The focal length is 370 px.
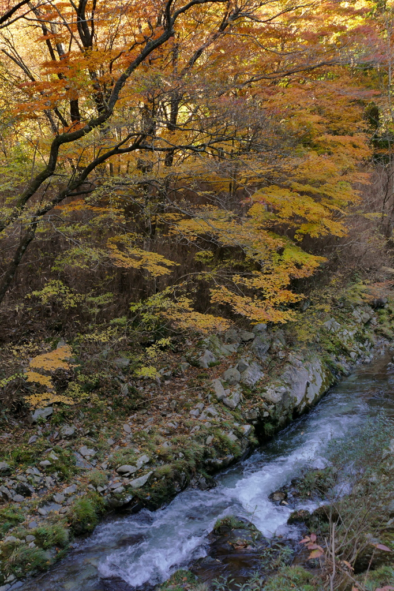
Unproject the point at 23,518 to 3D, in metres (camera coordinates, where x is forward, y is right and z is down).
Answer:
(4.25, -1.98, 2.55)

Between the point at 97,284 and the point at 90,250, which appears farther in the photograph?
the point at 97,284

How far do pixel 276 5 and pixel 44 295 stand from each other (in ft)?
28.1

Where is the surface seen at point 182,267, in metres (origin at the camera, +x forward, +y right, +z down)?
(8.49, -0.33, -0.64)

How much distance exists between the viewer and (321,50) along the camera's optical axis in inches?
357

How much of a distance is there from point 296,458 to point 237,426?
3.40 ft

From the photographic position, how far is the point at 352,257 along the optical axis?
1162 centimetres

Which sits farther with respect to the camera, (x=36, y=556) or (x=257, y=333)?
(x=257, y=333)

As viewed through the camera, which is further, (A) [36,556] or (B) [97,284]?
(B) [97,284]

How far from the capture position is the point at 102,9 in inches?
296

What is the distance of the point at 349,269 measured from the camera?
37.4ft

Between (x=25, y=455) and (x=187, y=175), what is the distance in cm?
574

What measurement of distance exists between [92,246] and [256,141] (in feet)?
13.9

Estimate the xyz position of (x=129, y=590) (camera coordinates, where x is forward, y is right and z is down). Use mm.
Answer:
(3805, -691, 3022)

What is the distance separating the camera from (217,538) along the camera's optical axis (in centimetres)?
449

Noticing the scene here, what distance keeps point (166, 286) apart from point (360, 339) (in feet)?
18.4

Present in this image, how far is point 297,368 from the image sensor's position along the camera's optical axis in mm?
7590

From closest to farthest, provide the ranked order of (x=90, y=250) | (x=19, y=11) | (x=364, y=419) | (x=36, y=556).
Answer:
(x=36, y=556)
(x=90, y=250)
(x=364, y=419)
(x=19, y=11)

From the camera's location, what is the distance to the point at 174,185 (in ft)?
31.8

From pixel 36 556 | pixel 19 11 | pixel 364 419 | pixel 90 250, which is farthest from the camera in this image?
pixel 19 11

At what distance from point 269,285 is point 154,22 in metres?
5.45

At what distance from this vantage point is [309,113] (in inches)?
389

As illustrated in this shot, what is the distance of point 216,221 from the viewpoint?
7270 millimetres
